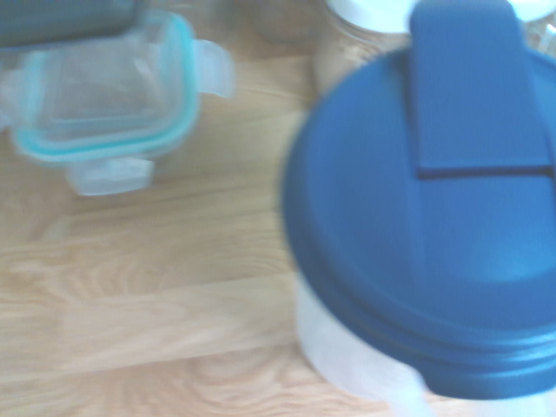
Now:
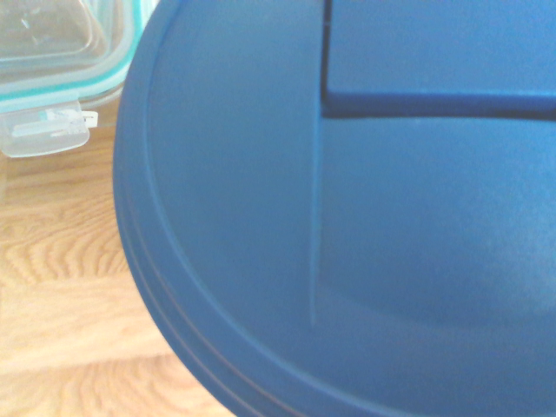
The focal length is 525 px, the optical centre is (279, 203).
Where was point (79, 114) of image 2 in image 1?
[139, 162]
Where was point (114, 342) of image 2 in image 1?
[157, 348]
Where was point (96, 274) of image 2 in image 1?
[143, 292]
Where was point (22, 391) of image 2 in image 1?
[80, 388]
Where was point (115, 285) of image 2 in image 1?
[158, 300]
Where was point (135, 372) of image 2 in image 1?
[174, 373]
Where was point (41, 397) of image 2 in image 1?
[96, 393]
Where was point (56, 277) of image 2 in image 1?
[109, 294]
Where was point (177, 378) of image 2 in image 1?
[209, 378]
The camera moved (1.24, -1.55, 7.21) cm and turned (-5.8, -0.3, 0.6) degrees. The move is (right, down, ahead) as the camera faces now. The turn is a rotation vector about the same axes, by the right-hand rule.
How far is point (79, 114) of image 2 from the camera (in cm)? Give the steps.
In image 1: (139, 162)
Lens distortion: small
Corrected for the turn = (139, 162) rotated by (5.8, 0.3, -0.6) degrees = (139, 109)
Disparity in x = 139 - 79 = 60 px
Pixels from centre = 139 - 279 = -140 px
Depth = (focal length * move right - pixels from centre * move ahead) / disparity = (525 * 1.24 - (-140) * 7.21) / 60 = (651 - (-1009.4)) / 60 = 1660.4 / 60 = 27.7 cm
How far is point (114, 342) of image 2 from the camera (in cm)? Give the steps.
In image 1: (157, 348)
Lens distortion: small
Corrected for the turn = (157, 348) rotated by (5.8, 0.3, -0.6) degrees = (164, 293)
Disparity in x = 164 - 114 = 50 px
Pixels from centre = 164 - 279 = -115 px
Depth = (focal length * move right - pixels from centre * move ahead) / disparity = (525 * 1.24 - (-115) * 7.21) / 50 = (651 - (-829.15)) / 50 = 1480.15 / 50 = 29.6 cm
